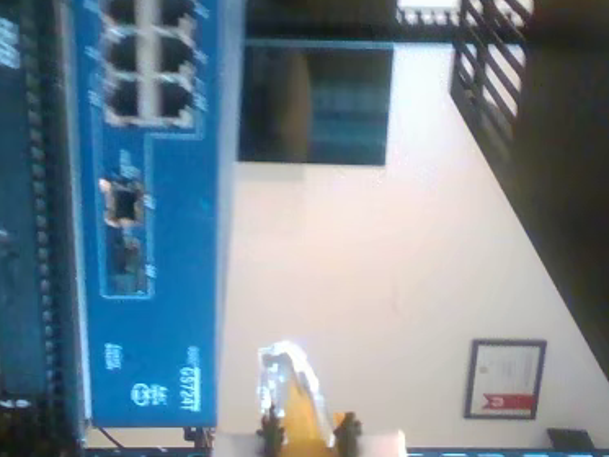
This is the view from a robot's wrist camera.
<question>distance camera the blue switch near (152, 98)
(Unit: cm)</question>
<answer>30.0 cm</answer>
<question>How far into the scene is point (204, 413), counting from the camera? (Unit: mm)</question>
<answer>351 mm</answer>
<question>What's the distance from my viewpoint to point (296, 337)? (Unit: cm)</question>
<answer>324.2 cm</answer>
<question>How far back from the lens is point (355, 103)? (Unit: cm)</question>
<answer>283.2 cm</answer>
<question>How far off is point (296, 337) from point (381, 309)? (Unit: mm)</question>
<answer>294 mm</answer>
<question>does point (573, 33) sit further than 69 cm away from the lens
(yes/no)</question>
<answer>no</answer>
